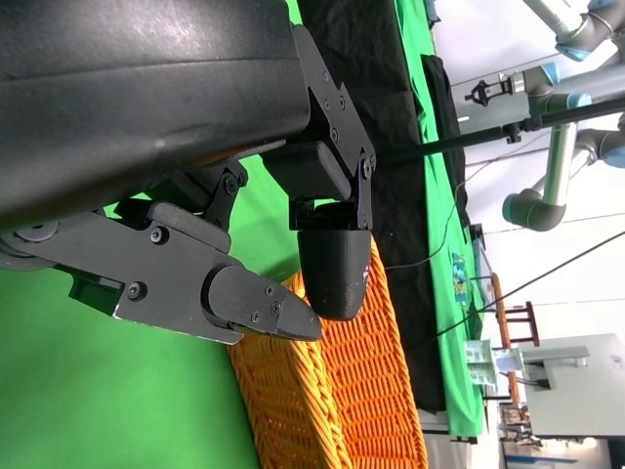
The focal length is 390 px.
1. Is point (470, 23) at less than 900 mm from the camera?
no
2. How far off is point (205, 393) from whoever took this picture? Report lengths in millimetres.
263 mm
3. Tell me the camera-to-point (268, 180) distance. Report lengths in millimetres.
382 mm
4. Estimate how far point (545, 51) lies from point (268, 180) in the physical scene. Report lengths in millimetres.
1571 mm
